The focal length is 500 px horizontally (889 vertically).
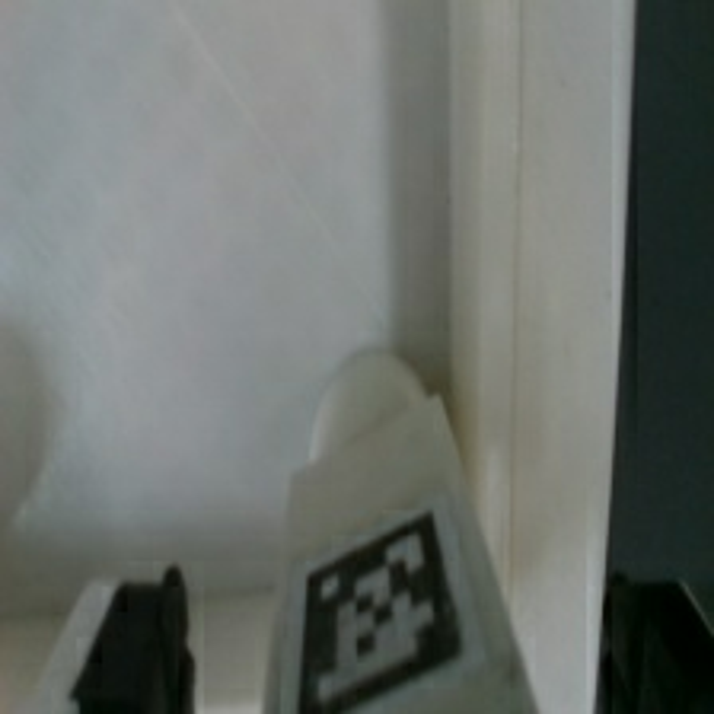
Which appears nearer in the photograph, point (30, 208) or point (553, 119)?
point (553, 119)

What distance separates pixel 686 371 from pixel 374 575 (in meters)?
0.102

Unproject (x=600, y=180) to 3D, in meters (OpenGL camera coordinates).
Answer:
(0.045, 0.018, -0.094)

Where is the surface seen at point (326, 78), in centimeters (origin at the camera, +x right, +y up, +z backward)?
(-0.8, 3.5, -11.5)

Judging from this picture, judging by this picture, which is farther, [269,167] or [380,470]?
[269,167]

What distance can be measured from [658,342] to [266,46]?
0.347 ft

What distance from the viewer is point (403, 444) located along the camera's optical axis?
9.5 cm

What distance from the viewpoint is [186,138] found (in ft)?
0.378

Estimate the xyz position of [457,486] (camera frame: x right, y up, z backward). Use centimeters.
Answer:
(1.5, -1.2, -8.2)

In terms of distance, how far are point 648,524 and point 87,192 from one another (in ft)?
0.494

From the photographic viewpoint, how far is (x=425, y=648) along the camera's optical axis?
0.063 m

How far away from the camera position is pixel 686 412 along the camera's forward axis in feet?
0.438

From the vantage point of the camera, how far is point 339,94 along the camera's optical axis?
0.115 meters

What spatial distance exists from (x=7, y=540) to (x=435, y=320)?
113 mm

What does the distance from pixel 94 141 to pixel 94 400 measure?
35mm

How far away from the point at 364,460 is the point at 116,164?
0.228 feet

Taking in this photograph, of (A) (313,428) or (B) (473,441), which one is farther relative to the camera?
(A) (313,428)

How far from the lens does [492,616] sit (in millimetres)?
63

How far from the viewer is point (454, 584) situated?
68mm

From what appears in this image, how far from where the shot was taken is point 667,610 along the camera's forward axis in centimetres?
7.3

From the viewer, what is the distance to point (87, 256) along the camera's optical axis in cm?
11.8
